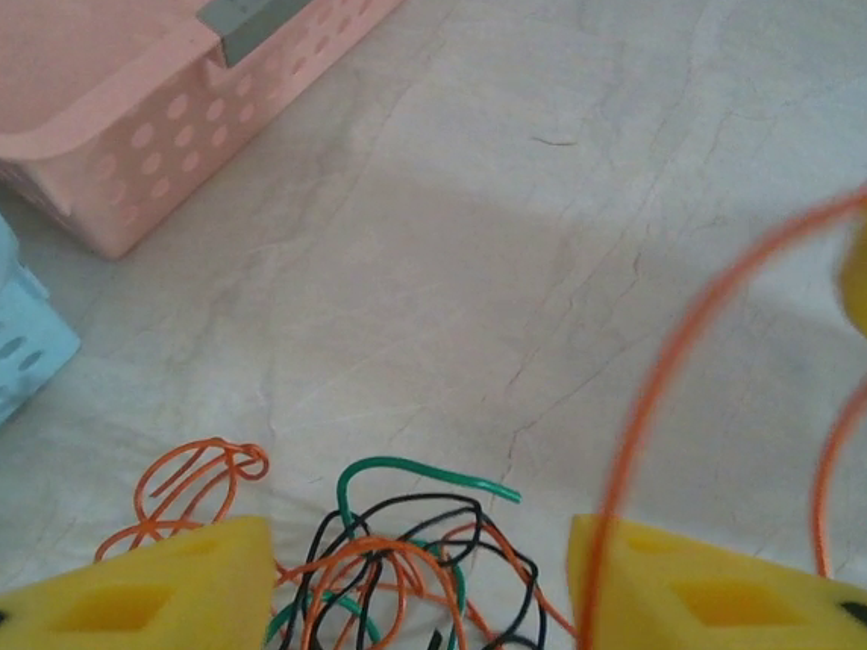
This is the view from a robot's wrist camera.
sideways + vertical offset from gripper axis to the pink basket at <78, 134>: left: 8.3 cm and up: 5.0 cm
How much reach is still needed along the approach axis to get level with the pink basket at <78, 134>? 8.2 cm
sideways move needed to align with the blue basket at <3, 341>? left: 11.4 cm
